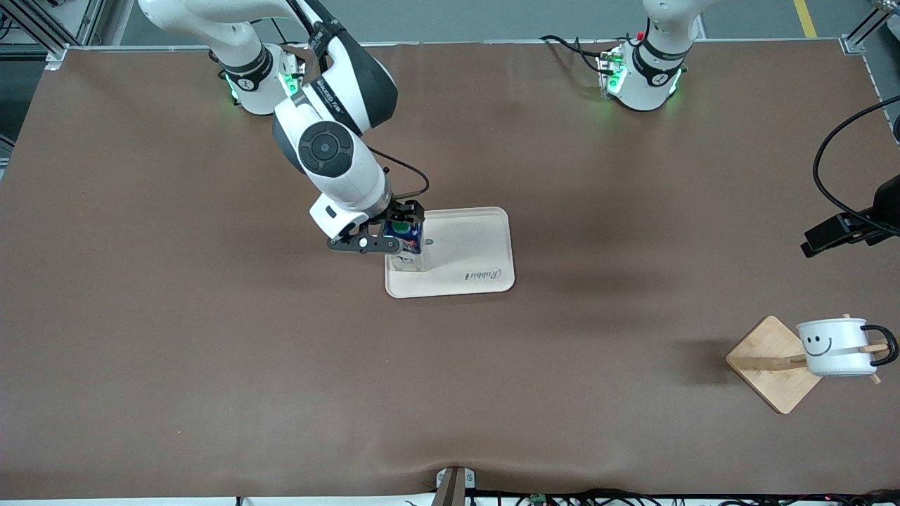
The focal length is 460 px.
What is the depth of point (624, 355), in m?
1.035
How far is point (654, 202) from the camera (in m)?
1.167
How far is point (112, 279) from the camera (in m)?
1.130
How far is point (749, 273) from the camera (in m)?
1.101
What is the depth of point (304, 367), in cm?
104.6
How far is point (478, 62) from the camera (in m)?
1.316
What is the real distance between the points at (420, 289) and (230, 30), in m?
0.729
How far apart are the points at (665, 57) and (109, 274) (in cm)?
143.6
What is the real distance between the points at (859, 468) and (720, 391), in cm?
28.9
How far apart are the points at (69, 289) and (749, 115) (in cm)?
179.6
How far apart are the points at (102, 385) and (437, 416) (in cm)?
75.6
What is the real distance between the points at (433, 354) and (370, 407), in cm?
17.7
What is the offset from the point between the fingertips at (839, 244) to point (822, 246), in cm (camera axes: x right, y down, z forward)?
-7.0, 0.3, -5.8
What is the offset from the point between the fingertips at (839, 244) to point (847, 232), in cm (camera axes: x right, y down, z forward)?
-6.9, -1.3, -9.5
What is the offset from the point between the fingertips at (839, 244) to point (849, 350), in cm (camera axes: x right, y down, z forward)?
9.0, 16.7, 8.7
